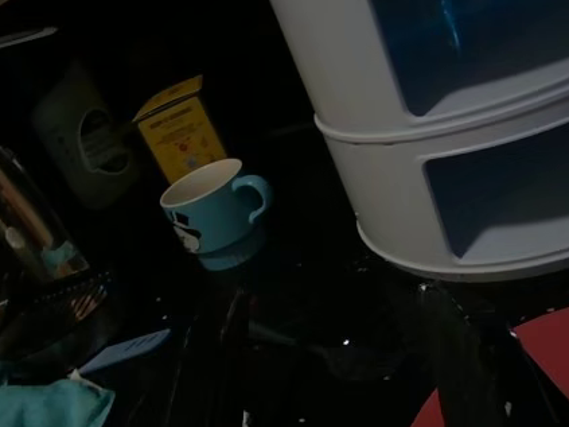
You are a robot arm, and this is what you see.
**Does the point at column 81, row 426 or the point at column 180, row 400 sit farther from the camera?**
The point at column 81, row 426.

**camera to the point at column 449, row 233 distance pls
Give it in millimetres.**
About 372 mm.

**distance from camera to the point at column 213, row 404 (millimetres)?**
About 70 mm.

**Could you work out the distance between the point at column 81, row 426 and the point at column 213, row 404 (millimetres)?**
About 377 mm.

